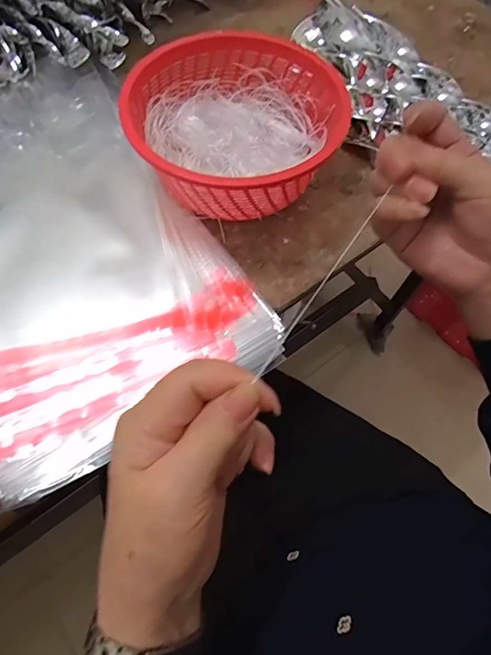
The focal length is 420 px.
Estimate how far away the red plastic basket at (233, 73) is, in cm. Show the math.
Edge pixels: (118, 113), (352, 113)
Actual span ~ 20.3 cm
Span in pixels = 352 - 118 = 234 px
Depth = focal length * actual span / span in pixels = 420 * 20.3 / 234 = 36.4 cm
